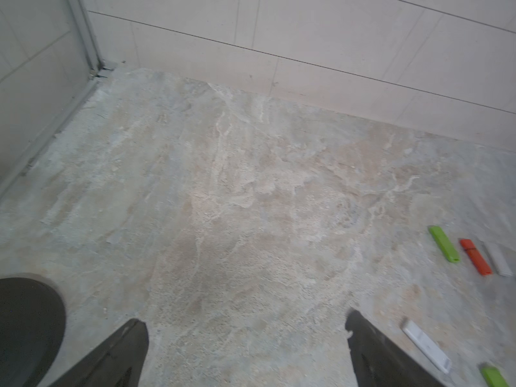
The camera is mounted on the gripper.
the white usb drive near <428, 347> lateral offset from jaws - right: 213 mm
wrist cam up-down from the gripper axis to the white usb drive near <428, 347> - down: 168 mm
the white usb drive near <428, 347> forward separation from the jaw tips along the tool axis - 92 mm
